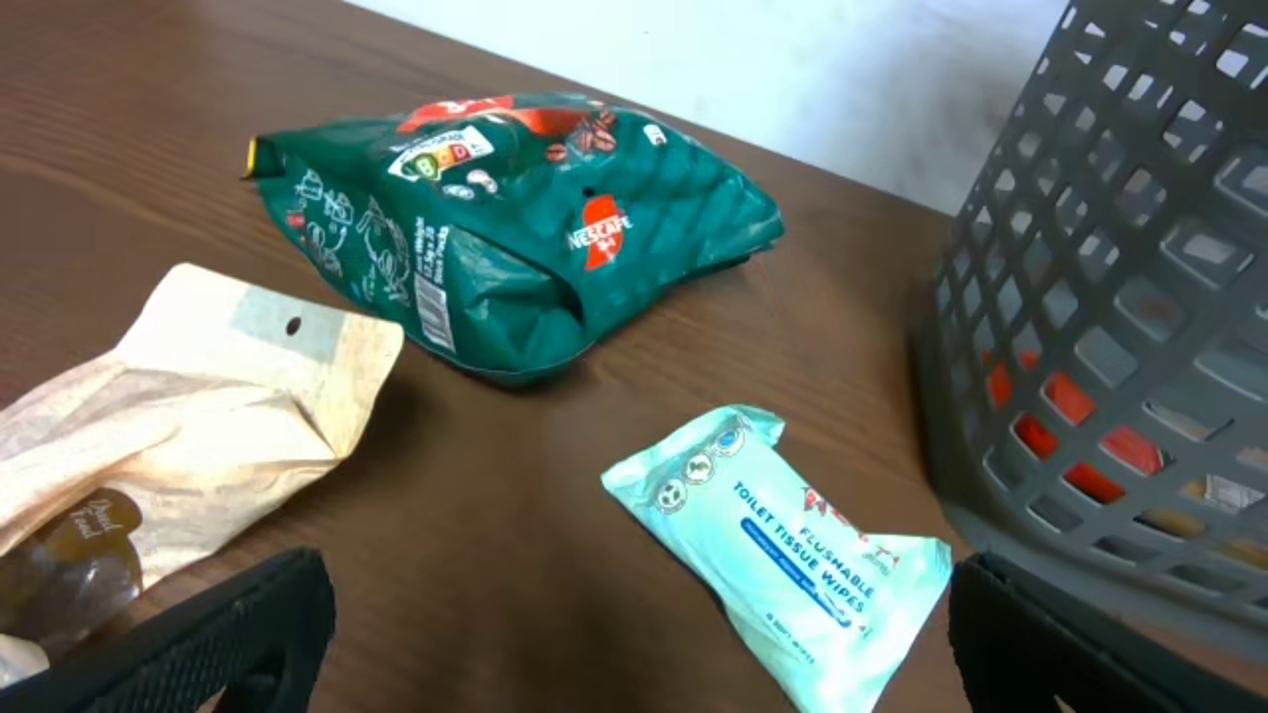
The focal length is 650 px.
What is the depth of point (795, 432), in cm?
33.4
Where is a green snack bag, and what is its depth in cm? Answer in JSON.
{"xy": [504, 216], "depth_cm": 27.6}
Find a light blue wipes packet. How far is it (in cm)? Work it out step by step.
Location: (829, 591)
Opposite edges: (693, 420), (901, 659)
Size in the image = √((901 − 693)² + (659 − 420)²) = 317 px
Actual size ≈ 11.6 cm
Depth = focal length × actual size ÷ size in the image = 650 × 11.6 ÷ 317 = 23.8 cm
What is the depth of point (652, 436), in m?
0.306
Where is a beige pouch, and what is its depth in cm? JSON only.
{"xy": [173, 436], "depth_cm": 19.2}
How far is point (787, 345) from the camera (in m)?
0.386
